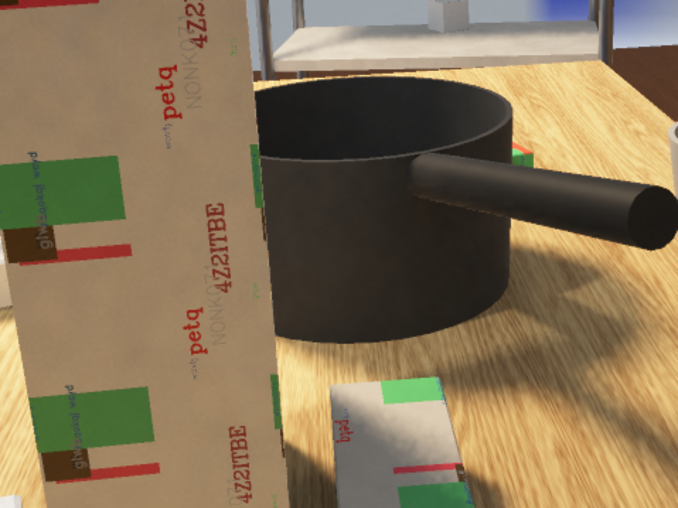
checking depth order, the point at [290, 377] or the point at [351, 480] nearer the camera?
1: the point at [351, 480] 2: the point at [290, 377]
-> 1: the point at [351, 480]
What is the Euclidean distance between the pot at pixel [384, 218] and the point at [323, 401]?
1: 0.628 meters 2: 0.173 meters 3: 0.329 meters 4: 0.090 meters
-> 4: 0.090 meters
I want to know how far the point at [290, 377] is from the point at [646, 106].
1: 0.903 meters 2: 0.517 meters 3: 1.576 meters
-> 2: 0.517 meters
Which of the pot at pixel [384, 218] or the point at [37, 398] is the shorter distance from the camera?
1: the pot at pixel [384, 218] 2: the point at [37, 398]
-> 2: the point at [37, 398]
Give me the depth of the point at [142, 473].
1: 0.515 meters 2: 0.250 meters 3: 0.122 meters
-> 2: 0.250 meters
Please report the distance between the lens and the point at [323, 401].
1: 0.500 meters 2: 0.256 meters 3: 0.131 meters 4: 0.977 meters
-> 1: 0.500 meters
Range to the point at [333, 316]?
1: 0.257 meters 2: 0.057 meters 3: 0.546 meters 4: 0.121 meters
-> 3: 0.546 meters
